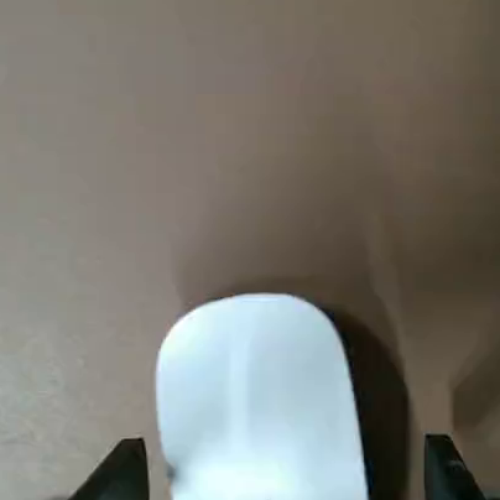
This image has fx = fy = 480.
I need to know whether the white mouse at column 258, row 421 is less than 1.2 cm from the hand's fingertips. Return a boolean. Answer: False
